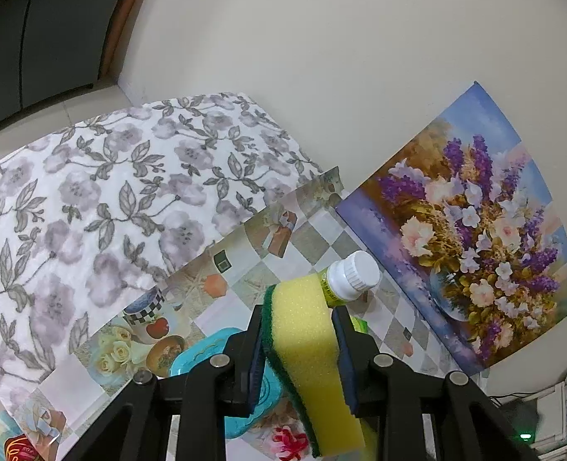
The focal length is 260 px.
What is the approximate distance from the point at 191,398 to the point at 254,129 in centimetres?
53.1

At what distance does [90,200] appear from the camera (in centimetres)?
26.0

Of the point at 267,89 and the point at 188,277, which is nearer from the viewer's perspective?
the point at 188,277

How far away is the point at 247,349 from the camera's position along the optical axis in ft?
0.288

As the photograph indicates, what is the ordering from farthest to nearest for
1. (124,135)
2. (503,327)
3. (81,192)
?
(503,327) → (124,135) → (81,192)

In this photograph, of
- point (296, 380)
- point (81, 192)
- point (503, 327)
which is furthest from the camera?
point (503, 327)

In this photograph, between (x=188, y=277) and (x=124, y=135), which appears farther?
(x=124, y=135)

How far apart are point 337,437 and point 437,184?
0.438 meters

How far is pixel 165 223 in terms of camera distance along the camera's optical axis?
30.6 centimetres

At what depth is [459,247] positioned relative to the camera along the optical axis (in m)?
0.410

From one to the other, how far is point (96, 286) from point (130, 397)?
0.743 ft

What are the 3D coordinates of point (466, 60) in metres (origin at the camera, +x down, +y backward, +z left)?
(-0.342, -0.317, -0.344)

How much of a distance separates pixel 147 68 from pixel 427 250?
3.694 ft

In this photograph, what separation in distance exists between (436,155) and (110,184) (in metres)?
0.519

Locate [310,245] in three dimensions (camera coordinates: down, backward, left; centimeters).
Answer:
(2.5, -41.8, -4.4)

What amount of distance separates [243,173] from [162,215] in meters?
0.169

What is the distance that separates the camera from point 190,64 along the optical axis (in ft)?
2.148

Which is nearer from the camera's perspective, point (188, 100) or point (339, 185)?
point (188, 100)

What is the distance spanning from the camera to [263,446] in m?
0.212

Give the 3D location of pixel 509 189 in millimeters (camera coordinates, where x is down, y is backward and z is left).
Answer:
(-85, -330, -413)

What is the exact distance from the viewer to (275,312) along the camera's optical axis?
0.365ft

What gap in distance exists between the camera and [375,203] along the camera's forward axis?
0.464m

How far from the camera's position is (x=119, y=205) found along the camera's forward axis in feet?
0.923
